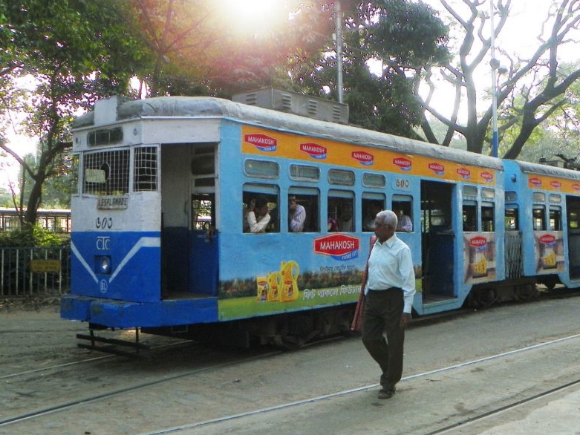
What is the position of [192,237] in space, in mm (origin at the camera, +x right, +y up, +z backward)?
(-1257, -257, -8376)

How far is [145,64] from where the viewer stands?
51.7 ft

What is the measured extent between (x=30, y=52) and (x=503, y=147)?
3295 centimetres

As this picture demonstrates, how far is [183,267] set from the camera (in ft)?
27.7

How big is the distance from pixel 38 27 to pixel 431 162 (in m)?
7.86

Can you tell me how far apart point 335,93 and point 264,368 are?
14.8 meters

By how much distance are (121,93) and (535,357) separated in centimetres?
1373

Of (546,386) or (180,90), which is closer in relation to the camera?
(546,386)

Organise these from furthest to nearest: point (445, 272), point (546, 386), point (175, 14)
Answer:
point (175, 14), point (445, 272), point (546, 386)

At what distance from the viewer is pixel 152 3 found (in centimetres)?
1491

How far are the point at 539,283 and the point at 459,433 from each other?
459 inches

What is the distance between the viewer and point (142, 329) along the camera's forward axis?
26.7ft

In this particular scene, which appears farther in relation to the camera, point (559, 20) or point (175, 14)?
point (559, 20)

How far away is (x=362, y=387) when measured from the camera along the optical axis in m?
6.57

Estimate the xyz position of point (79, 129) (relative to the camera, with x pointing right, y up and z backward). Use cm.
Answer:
(-275, 115, -857)

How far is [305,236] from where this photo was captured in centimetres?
878

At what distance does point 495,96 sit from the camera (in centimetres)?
2194

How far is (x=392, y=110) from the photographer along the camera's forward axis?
20.5 metres

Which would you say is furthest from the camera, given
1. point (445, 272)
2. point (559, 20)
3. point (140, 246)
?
point (559, 20)

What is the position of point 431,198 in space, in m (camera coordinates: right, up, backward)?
(2.79, 0.37, -12.42)

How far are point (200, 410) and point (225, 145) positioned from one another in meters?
3.19

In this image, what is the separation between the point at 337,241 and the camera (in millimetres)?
9337
